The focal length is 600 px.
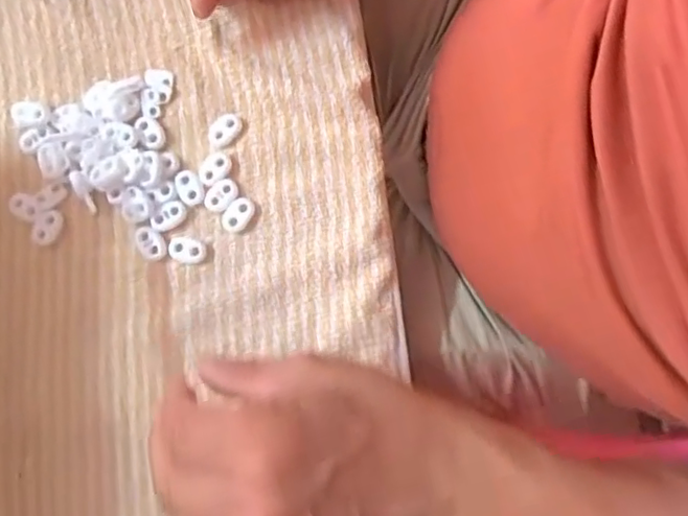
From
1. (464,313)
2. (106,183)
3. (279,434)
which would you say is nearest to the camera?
(279,434)

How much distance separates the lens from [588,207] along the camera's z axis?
26.9 cm

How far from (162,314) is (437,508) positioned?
196 millimetres

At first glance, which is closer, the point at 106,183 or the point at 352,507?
the point at 352,507

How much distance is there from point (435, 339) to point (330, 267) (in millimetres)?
88

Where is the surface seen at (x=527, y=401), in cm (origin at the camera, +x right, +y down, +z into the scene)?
(12.9, 9.8, 44.6)

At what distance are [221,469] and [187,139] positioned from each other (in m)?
0.21

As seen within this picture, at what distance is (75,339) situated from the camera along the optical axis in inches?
15.17

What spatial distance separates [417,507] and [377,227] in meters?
0.16

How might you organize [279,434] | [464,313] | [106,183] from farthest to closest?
[464,313], [106,183], [279,434]

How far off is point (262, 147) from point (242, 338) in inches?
4.58

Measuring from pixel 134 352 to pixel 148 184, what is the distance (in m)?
0.10

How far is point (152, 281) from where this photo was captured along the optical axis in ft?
1.24

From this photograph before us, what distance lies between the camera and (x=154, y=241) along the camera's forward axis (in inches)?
14.57

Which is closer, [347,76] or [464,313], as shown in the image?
[347,76]

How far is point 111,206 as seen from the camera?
1.226ft

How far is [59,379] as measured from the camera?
1.266ft

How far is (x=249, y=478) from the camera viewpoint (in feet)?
0.80

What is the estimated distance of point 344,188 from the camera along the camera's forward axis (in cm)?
37.2

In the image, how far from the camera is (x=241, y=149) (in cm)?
37.4

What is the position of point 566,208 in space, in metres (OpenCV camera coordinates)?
(0.103, -0.024, 0.279)

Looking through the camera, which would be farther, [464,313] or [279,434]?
[464,313]

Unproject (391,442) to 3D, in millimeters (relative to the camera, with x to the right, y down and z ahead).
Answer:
(19, 72, 258)
